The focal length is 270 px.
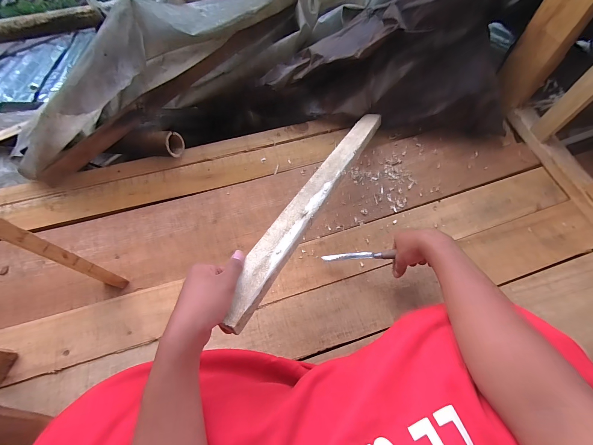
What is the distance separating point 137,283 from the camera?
1.981 feet

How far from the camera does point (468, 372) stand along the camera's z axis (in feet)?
1.126

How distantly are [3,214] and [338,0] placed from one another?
3.335 feet

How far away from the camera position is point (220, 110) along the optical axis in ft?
3.564

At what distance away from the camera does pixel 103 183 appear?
71.2 centimetres

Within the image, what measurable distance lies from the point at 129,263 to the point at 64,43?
2005 mm

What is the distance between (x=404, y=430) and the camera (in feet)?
1.090

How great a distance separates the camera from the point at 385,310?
57.5 cm

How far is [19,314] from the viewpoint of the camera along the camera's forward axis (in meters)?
0.564

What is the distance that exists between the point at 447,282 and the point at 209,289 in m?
0.330

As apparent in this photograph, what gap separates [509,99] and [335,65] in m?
0.509

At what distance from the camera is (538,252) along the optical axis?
625 mm

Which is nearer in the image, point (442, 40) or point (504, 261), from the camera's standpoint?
point (504, 261)

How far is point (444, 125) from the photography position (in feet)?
2.460

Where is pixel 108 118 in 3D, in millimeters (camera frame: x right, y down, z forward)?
(-487, -268, 710)

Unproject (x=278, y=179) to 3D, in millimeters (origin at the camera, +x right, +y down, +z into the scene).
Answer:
(-46, -112, 707)

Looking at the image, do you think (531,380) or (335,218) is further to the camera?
(335,218)

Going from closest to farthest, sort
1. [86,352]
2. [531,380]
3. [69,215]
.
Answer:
[531,380] < [86,352] < [69,215]

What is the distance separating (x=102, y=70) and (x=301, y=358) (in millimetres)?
733

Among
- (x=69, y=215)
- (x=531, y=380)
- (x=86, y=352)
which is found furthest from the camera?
(x=69, y=215)

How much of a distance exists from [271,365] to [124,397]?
208 mm

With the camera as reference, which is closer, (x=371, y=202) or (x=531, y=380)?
(x=531, y=380)

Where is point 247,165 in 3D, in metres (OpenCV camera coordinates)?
(-0.133, -0.155, 0.745)
